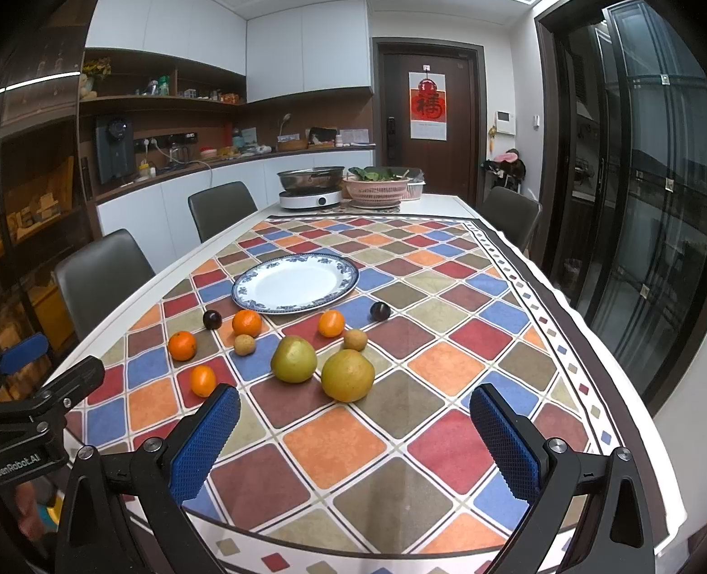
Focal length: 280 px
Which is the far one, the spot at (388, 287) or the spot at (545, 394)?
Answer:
the spot at (388, 287)
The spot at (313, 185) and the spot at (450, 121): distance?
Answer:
191.4 cm
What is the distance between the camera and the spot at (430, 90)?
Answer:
199.4 cm
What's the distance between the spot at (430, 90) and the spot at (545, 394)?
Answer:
262.9 cm
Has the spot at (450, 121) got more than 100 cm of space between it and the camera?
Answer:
yep
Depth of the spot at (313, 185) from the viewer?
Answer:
95.6 cm
